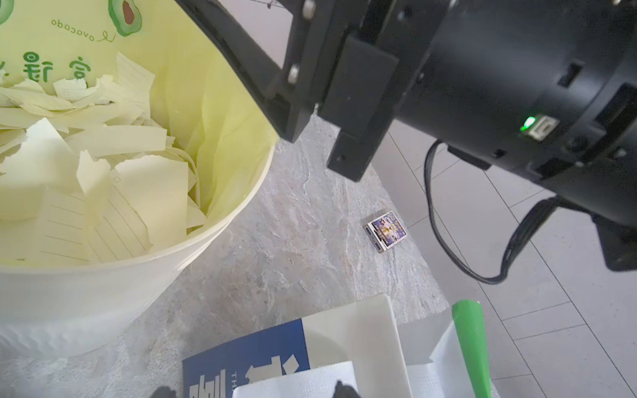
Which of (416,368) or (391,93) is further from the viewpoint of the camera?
(416,368)

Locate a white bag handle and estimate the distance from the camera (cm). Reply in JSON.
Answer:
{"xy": [290, 393], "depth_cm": 26.7}

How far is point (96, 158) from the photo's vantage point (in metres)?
0.239

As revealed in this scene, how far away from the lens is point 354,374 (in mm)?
246

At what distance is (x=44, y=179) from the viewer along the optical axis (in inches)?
7.73

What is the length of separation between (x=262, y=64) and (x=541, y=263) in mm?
699

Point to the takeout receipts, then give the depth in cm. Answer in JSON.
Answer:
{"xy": [38, 170], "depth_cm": 19.3}

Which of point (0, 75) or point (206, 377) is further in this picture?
point (206, 377)

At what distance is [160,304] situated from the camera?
0.400 m

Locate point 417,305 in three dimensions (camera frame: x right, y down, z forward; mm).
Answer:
(181, 192, 687)

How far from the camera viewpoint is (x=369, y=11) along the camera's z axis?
0.100 meters

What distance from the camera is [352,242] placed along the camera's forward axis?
0.664 metres

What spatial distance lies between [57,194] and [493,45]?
24.4 centimetres

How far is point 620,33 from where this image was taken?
0.112 meters

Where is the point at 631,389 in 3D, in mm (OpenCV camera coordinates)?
(474, 276, 616)

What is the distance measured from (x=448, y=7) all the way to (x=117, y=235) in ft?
0.739

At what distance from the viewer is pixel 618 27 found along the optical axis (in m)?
0.112

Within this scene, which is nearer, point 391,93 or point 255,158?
point 391,93

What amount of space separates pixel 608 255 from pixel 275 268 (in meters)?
0.428
